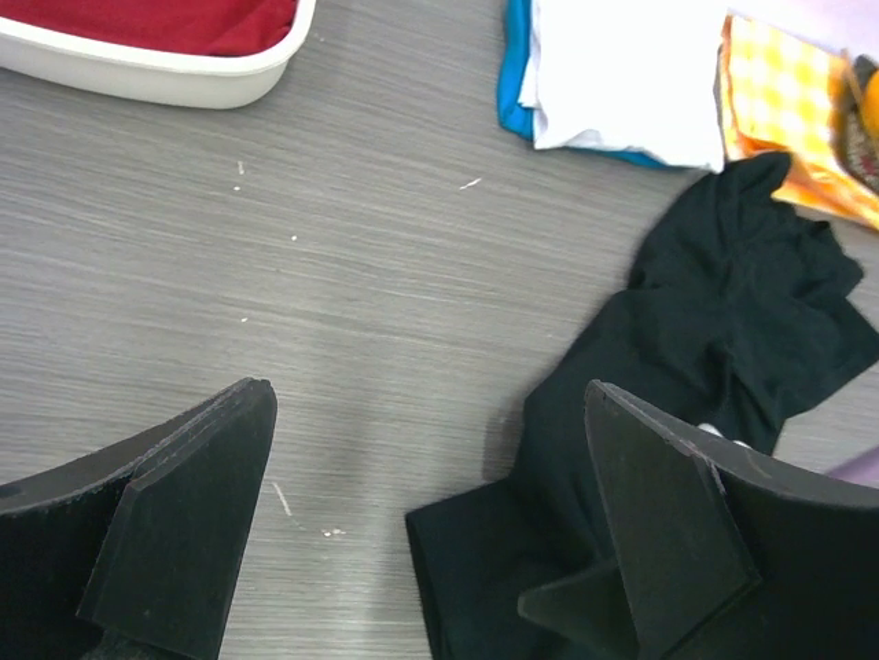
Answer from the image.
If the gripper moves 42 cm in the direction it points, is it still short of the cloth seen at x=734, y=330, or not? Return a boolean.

false

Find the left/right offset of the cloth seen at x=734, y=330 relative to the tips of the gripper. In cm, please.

right 27.4 cm

